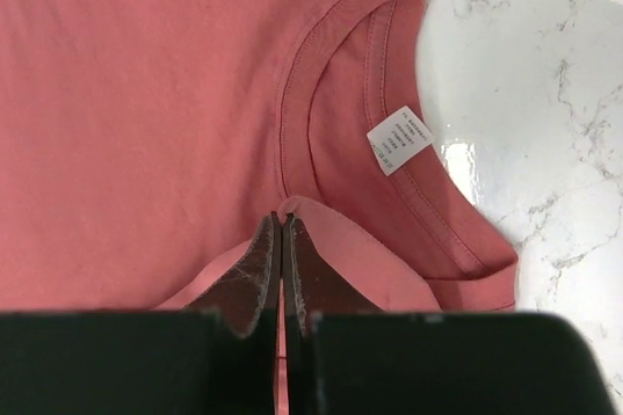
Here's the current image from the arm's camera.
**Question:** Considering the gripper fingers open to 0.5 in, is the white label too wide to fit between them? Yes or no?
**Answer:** Yes

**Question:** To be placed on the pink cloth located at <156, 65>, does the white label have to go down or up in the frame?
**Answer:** Up

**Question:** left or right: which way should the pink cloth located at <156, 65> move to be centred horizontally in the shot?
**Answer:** Right

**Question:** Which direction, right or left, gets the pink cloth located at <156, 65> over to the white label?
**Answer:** Right

